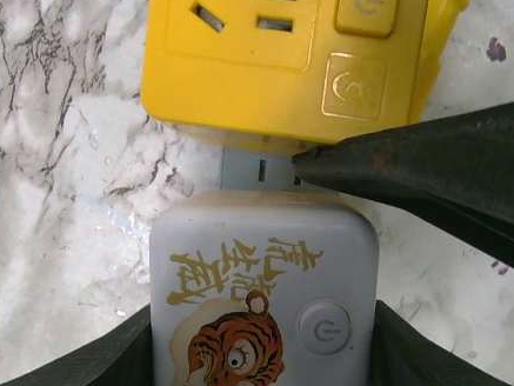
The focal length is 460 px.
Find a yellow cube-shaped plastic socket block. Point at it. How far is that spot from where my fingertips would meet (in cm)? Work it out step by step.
Where the fingertips would meet: pixel (269, 310), depth: about 14.9 cm
Yellow cube-shaped plastic socket block: pixel (257, 64), depth: about 9.8 cm
Forward = object depth - fingertip depth = 9.8 - 14.9 = -5.1 cm
Right of the fingertips: about 0.0 cm
Down from the fingertips: about -5.9 cm
Total distance = sqrt(forward^2 + right^2 + down^2) = sqrt((-5.1)^2 + 0.0^2 + (-5.9)^2) = 7.8 cm
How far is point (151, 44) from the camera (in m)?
0.10
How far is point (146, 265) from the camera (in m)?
0.20
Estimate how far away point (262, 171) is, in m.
0.19
